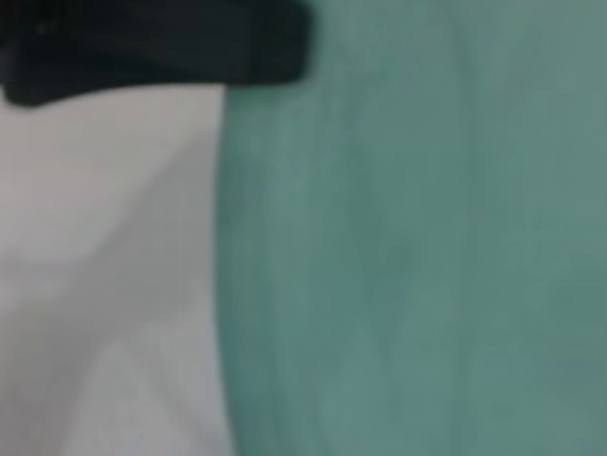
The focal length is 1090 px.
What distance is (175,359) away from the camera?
0.502 metres

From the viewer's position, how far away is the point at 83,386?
1.770ft

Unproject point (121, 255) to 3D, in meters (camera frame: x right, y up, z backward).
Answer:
(-0.093, -0.014, -0.566)

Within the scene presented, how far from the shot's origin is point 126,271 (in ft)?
1.829

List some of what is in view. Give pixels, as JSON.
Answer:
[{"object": "plate", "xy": [517, 276]}]

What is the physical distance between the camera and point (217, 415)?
46.7 cm

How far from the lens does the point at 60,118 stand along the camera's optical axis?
67.8 centimetres

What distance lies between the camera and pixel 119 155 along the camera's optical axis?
0.608 metres

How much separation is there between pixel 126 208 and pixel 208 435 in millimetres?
159

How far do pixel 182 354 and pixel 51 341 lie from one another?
0.351 feet

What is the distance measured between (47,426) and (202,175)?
14.6 centimetres

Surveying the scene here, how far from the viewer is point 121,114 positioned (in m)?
0.630

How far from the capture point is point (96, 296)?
0.566 meters

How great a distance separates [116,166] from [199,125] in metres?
0.062

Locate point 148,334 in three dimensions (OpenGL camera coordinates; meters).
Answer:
(-0.073, -0.051, -0.523)
